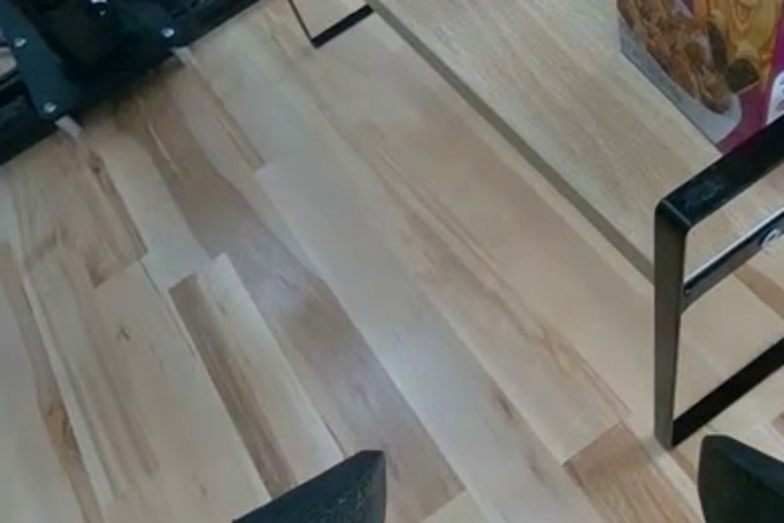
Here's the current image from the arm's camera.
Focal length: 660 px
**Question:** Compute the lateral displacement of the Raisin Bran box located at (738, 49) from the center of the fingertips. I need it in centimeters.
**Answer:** right by 5.4 centimeters

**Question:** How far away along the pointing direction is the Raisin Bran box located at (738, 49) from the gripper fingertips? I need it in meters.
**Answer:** about 0.084 meters

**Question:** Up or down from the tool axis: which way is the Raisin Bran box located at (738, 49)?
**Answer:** up

